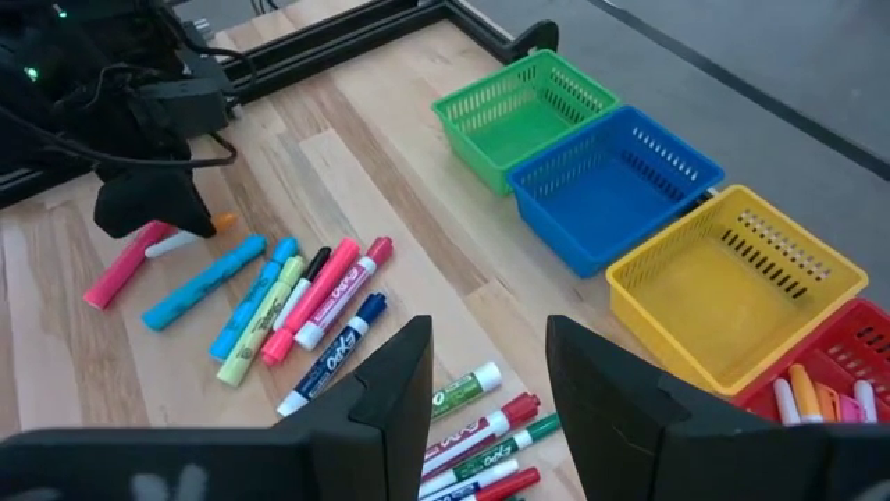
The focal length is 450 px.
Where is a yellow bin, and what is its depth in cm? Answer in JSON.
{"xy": [730, 284], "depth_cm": 38.1}
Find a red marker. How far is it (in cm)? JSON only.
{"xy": [276, 348], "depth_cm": 36.4}
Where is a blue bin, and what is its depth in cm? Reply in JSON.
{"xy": [619, 178], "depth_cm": 45.0}
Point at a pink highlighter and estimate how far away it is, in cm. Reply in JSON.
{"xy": [103, 291], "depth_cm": 40.5}
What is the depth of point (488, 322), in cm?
38.1
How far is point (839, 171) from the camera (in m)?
1.520
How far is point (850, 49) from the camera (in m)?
1.851
